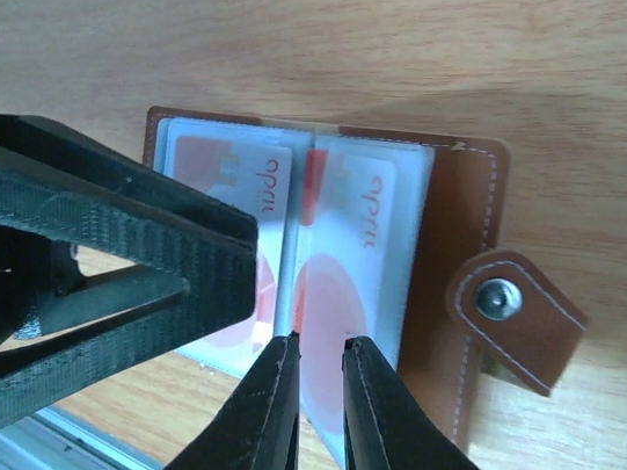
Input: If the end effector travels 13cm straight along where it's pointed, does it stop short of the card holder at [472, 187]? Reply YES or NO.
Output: NO
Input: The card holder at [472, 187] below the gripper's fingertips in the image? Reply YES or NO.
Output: NO.
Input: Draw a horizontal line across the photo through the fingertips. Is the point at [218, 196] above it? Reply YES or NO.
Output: YES.
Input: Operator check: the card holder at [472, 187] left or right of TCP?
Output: To bring the tool in line with the card holder at [472, 187], nudge it right.
